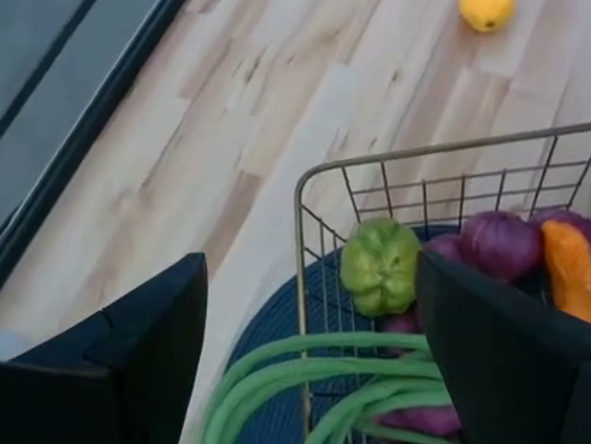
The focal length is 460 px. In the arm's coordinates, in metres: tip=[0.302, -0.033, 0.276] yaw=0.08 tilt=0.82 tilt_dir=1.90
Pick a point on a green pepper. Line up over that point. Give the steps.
Green pepper: at (379, 264)
Going straight down, the gripper lands at: (364, 352)
Error right in the picture ≈ 0.012 m
Error up in the picture ≈ 0.054 m
Picture right, in the arm's axes = (cos(yaw), sin(yaw)) = (cos(0.08), sin(0.08)) = (0.997, 0.080)
Picture up, in the arm's axes = (-sin(yaw), cos(yaw)) = (-0.080, 0.997)
Move = error right × picture right + error up × picture up = 0.012 × (0.997, 0.080) + 0.054 × (-0.080, 0.997) = (0.008, 0.055) m
Goal = tip + move = (0.302, -0.033) + (0.008, 0.055) = (0.310, 0.022) m
Distance to move = √(0.008² + 0.055²) = 0.056 m
Lined up before moving (within 0.02 m)? 0.056 ≥ 0.02, so no
